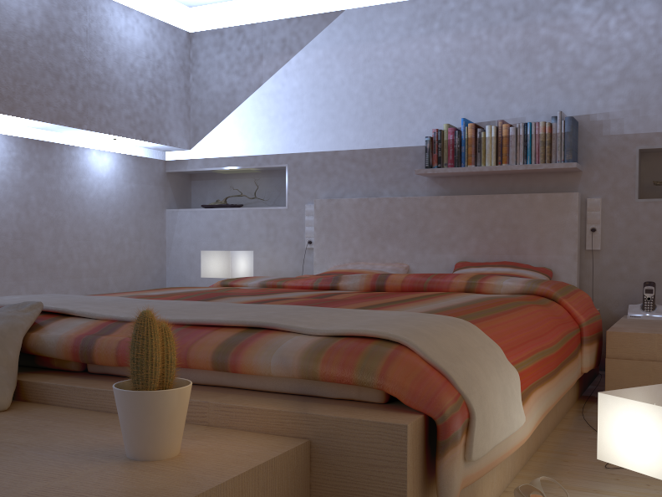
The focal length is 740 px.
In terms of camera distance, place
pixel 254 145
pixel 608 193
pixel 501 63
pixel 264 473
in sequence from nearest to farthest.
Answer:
pixel 264 473 → pixel 608 193 → pixel 501 63 → pixel 254 145

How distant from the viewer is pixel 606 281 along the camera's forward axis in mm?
4082

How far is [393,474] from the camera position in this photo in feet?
4.59

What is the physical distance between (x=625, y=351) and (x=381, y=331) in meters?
1.93

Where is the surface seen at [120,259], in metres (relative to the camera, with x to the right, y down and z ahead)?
(-1.42, 0.08, 5.05)

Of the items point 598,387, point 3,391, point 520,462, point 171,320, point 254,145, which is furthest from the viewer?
point 254,145

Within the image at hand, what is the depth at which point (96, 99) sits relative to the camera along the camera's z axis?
455 centimetres

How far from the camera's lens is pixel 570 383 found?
2.75m

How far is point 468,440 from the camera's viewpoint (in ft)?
5.04

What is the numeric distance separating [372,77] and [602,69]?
1386 millimetres

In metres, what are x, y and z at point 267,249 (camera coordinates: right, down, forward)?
(-0.43, 0.01, 5.07)

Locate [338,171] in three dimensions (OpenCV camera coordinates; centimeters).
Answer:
(5, -50, 483)

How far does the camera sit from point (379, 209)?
4589 millimetres

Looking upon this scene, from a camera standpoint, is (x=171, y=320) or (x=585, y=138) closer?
(x=171, y=320)

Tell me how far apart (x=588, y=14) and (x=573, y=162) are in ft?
2.86

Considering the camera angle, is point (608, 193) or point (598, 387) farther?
point (608, 193)

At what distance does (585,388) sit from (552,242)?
0.92 metres

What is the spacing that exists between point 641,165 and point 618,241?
1.78 feet

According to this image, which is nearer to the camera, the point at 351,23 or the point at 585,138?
the point at 585,138

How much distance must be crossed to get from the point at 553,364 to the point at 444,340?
83 cm

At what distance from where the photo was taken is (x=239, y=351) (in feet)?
5.50

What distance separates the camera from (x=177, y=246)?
17.8ft

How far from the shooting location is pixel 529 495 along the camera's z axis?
1766 millimetres
